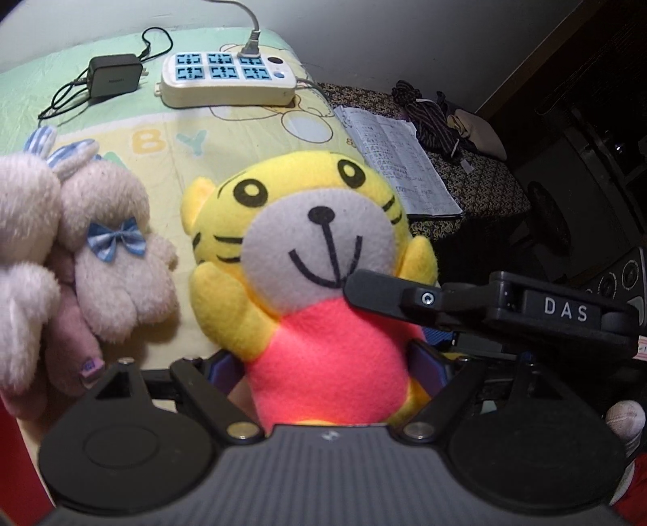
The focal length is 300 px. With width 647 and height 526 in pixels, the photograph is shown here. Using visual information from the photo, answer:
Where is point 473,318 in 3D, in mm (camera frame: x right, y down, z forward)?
(52, 18, 102)

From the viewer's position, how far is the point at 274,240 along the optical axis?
120mm

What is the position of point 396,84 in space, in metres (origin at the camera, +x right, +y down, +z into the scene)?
(0.176, -0.513, 0.712)

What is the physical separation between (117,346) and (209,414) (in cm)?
14.8

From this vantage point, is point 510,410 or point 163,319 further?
point 163,319

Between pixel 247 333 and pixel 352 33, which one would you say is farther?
pixel 352 33

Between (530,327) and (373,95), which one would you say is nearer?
(530,327)

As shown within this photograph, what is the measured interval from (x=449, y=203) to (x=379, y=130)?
0.21 meters

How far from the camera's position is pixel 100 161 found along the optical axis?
14.0 cm

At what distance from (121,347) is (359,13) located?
702 millimetres

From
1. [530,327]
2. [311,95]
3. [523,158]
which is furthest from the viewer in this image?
[523,158]

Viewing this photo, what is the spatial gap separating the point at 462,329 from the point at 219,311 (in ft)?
0.32

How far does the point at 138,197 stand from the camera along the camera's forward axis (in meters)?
0.16

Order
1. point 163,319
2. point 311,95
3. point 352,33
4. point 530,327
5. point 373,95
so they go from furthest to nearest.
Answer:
point 373,95 → point 352,33 → point 311,95 → point 163,319 → point 530,327

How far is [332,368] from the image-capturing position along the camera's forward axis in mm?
119

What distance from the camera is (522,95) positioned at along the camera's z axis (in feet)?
2.83

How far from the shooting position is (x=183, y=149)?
0.815 feet

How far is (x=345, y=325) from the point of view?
4.88 inches

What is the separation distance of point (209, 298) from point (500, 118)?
1.28 meters

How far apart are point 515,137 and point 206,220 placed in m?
1.47

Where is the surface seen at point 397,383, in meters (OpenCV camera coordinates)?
(0.029, 0.052, 0.127)

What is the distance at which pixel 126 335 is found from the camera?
0.14 metres

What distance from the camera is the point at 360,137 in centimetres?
55.3
